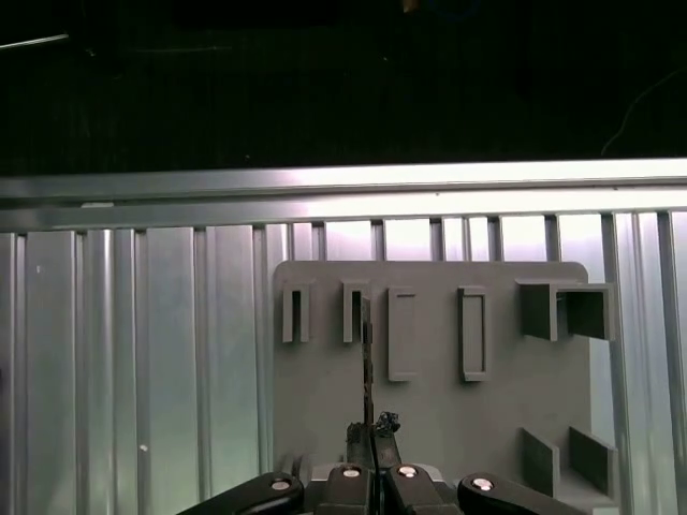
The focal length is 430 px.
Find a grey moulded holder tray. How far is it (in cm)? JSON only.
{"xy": [480, 343], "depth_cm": 26.9}
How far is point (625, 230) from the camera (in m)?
0.292
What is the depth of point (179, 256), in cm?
28.3
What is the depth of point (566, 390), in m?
0.277
